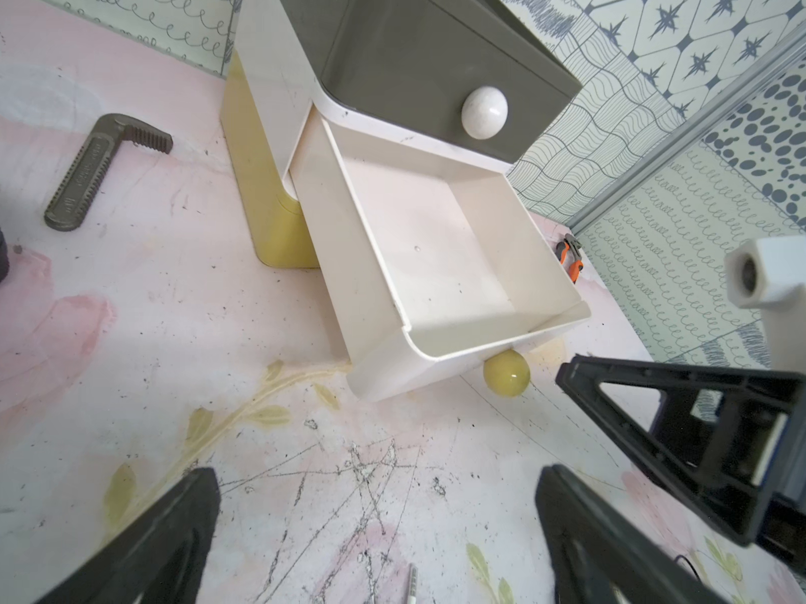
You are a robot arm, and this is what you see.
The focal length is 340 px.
Which direction should the gripper move sideways to give the white knob a wide berth?

left

Is the robot hand farther left than the drawer at (450, 286)?

yes

Would advancing the gripper 0.08 metres along its pointing direction leave the fingertips short of the point level with the white knob?

yes

To get to the drawer at (450, 286), does the white knob need to travel up or down in the frame?

down

